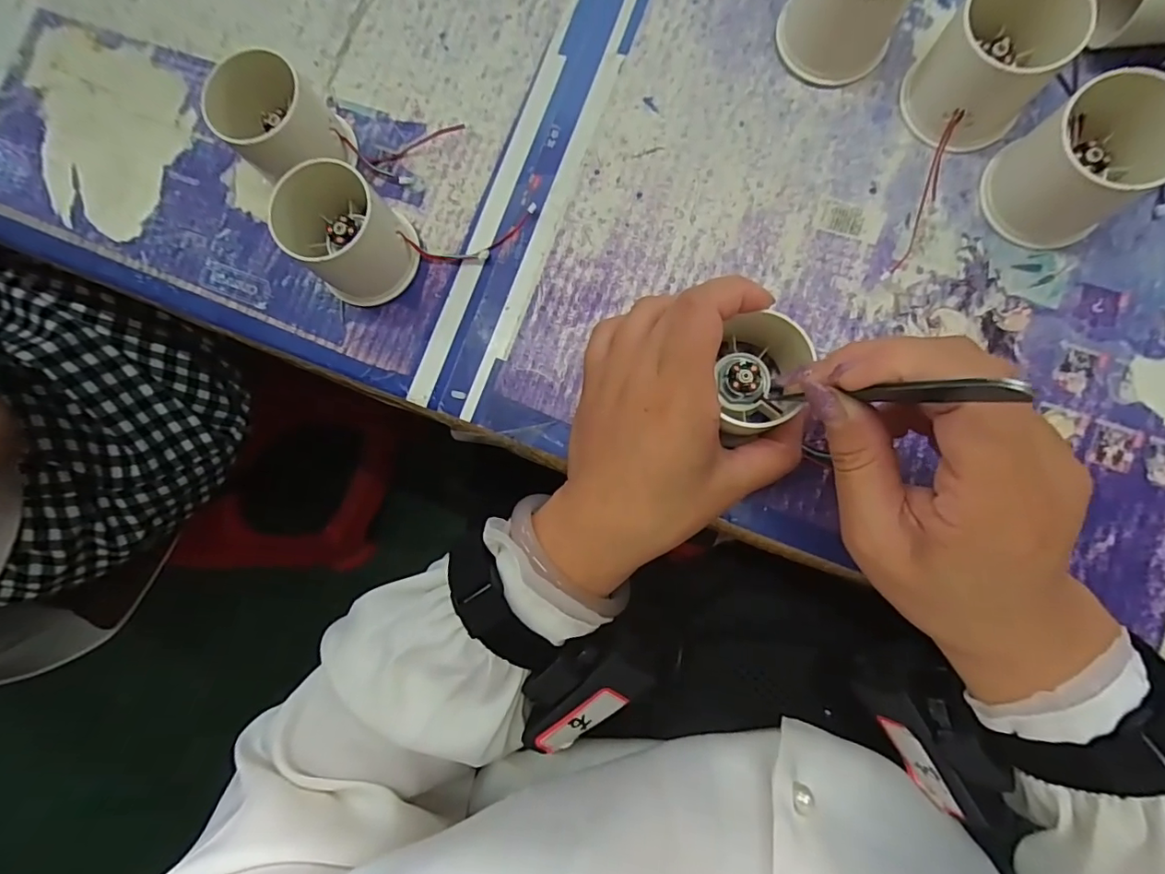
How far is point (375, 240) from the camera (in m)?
0.246
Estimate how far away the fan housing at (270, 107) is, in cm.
27.7
